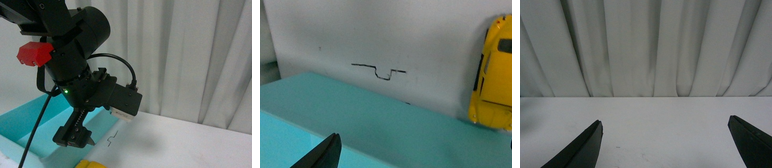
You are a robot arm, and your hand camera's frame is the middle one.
Distance from the claw tips to the yellow beetle toy near x=508, y=70 is estimated at 0.106 m.
